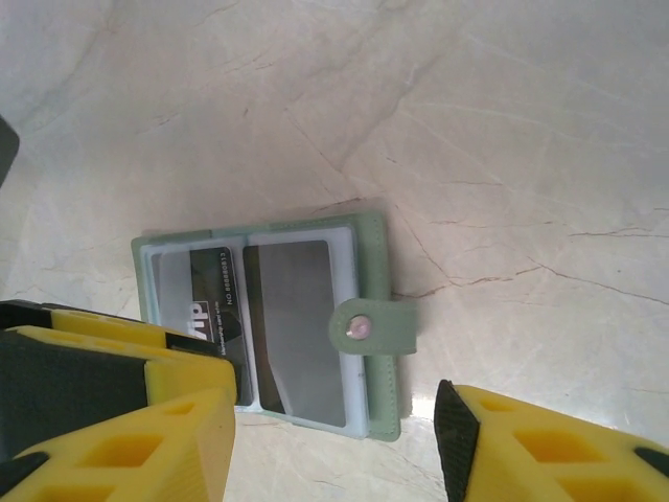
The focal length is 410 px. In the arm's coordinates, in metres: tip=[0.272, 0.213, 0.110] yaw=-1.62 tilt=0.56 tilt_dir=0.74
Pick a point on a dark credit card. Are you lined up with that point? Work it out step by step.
Dark credit card: pixel (210, 303)
Where the gripper would land: (423, 316)
Gap right in the image ≈ -0.110 m
Gap up in the image ≈ -0.001 m
Image right, in the arm's axes = (cos(yaw), sin(yaw)) = (cos(-1.62), sin(-1.62)) = (-0.049, -0.999)
Image up, in the arm's axes = (-sin(yaw), cos(yaw)) = (0.999, -0.049)
Move = gap right · image right + gap up · image up = -0.110 · (-0.049, -0.999) + (-0.001) · (0.999, -0.049) = (0.004, 0.110) m
New position = tip + move = (0.272, 0.213) + (0.004, 0.110) = (0.276, 0.323) m
Distance to move = √(0.004² + 0.110²) = 0.110 m
Lined up (within 0.02 m)? 0.110 ≥ 0.02, so no
